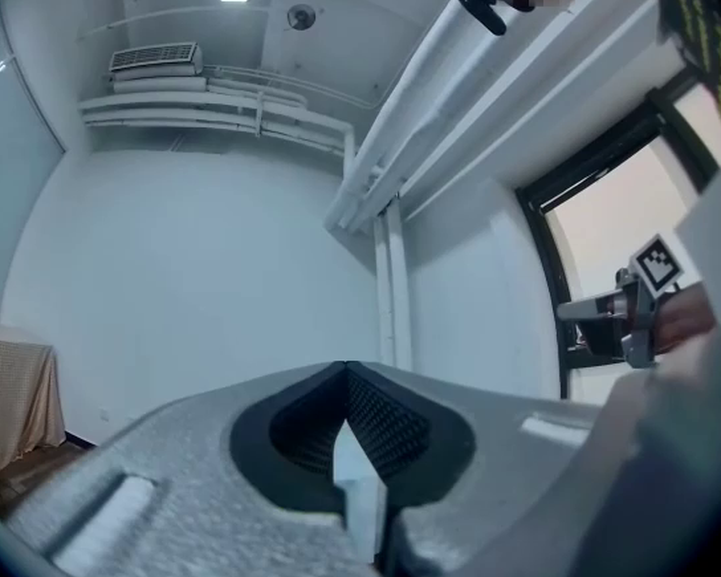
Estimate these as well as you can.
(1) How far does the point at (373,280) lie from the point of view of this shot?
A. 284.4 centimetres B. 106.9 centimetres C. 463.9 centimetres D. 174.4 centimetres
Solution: D
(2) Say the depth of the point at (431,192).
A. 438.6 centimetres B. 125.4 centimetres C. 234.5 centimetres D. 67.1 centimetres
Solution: B
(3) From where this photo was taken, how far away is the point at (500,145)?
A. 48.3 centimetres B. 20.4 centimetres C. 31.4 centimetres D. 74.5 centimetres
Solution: D
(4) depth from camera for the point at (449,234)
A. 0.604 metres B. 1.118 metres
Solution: B
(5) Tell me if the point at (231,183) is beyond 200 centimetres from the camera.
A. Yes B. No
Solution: B
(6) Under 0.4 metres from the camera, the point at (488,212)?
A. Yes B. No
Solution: B
